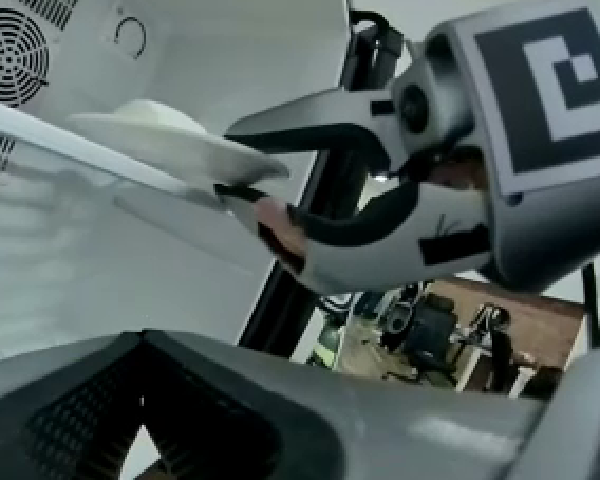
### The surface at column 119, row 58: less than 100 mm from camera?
No

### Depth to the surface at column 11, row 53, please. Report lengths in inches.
I'd say 5.6 in.

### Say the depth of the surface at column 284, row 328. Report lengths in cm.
31.0 cm or so.

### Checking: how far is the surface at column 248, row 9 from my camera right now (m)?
Approximately 0.260 m.

